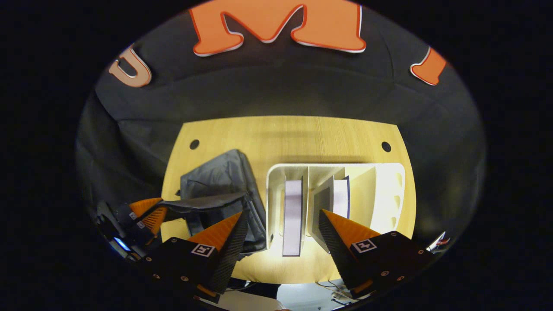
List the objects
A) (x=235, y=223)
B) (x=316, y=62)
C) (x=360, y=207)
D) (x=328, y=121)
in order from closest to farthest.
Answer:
(x=235, y=223) → (x=316, y=62) → (x=360, y=207) → (x=328, y=121)

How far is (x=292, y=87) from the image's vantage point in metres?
0.345

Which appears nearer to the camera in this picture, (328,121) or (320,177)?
(320,177)

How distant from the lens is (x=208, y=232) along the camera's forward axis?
0.093m

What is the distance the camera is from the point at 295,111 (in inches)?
20.05

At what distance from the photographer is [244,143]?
52.8 cm

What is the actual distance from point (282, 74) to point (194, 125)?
53.6cm

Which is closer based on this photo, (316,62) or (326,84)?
(316,62)

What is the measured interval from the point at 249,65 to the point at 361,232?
0.386 metres

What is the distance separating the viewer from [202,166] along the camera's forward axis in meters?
0.444

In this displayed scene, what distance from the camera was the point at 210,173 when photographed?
43.1 cm

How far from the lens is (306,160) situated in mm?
479

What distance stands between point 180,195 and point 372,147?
782mm

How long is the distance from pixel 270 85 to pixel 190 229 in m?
0.587

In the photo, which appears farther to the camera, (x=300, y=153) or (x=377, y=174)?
(x=300, y=153)

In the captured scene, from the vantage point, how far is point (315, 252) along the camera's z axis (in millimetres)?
337

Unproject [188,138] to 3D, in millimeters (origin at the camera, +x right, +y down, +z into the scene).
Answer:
(-439, -119, 577)

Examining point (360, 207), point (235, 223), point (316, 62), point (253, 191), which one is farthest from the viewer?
point (253, 191)

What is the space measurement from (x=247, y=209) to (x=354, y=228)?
34.1cm

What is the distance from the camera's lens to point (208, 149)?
0.539 m

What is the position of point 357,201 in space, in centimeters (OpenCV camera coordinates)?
(22.5, 13.5, 32.5)

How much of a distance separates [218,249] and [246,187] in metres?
0.355

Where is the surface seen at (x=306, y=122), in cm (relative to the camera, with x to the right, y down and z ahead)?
(12.1, -17.5, 54.7)
